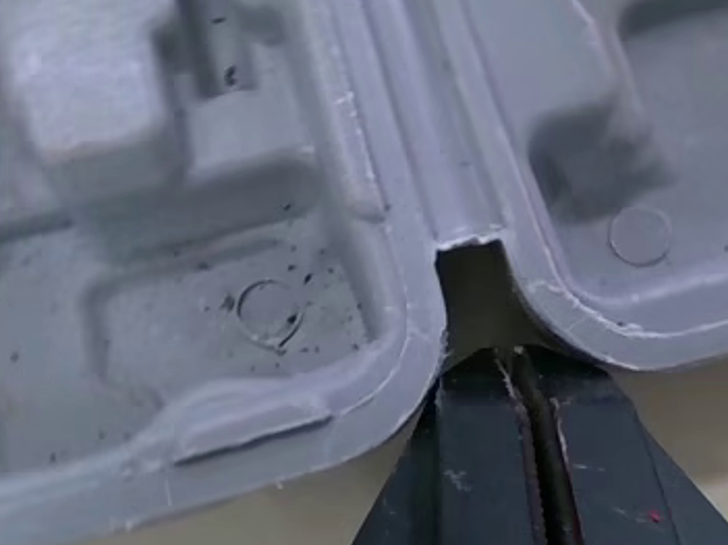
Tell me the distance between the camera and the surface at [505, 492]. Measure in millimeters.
66
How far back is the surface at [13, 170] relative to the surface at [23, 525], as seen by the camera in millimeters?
26
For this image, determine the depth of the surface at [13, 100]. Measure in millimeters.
97
